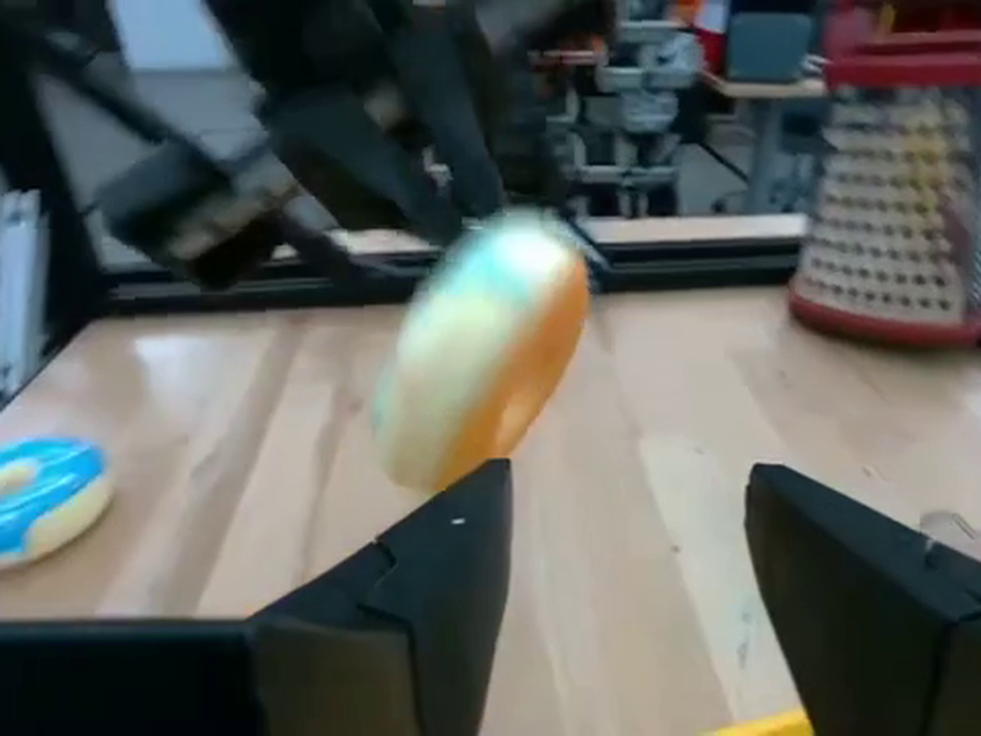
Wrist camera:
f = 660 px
- Say whether the donut at (3,508) is less than 30 inches from the pincer tips.
(a) Yes (b) No
- a
